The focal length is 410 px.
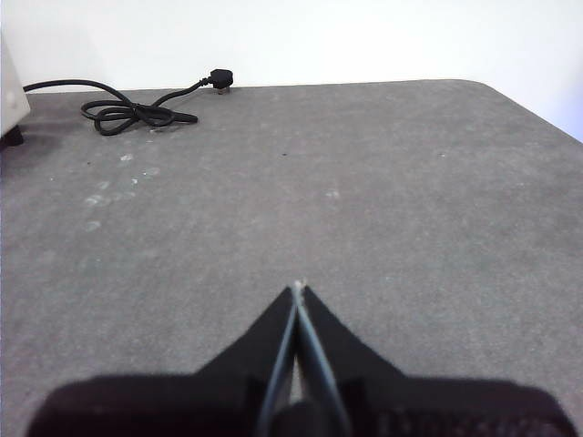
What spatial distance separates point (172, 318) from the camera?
0.279 m

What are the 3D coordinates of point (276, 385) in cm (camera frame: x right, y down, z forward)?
(-0.5, 3.5, 8.6)

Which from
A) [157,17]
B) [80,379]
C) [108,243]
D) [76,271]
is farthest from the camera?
[157,17]

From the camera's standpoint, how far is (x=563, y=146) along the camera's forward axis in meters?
0.505

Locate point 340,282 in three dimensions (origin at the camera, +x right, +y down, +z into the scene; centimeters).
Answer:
(3.1, 4.9, 30.9)

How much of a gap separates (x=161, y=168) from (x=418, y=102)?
0.413 m

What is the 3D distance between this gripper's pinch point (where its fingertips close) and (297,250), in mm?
207

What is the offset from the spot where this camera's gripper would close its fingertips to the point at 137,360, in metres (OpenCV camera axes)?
(-0.098, 0.062, 0.117)

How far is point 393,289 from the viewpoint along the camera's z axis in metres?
0.302

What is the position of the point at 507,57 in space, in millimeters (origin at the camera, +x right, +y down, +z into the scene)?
(365, -279, 721)

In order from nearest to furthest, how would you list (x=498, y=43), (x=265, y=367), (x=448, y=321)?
(x=265, y=367)
(x=448, y=321)
(x=498, y=43)

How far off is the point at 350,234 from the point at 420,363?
5.31 inches

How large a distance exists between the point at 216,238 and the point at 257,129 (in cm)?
25.1

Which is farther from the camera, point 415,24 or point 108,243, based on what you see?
point 415,24

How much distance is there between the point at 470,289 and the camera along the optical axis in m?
0.301

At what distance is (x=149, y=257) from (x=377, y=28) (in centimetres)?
54.9

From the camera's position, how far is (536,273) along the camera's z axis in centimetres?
31.6

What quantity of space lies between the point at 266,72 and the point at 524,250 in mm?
523

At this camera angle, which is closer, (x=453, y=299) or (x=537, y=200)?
(x=453, y=299)

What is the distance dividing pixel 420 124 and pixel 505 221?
0.796 ft

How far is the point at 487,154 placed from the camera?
1.601 ft

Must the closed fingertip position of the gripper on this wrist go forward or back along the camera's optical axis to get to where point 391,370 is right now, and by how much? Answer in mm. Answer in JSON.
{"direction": "back", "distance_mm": 53}

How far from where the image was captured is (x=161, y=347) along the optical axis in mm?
259

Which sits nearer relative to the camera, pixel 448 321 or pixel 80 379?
pixel 80 379

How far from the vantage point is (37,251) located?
0.339 m

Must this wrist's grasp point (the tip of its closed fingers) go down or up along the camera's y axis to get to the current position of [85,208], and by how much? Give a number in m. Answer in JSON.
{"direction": "up", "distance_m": 0.034}

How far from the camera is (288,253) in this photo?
0.337 metres
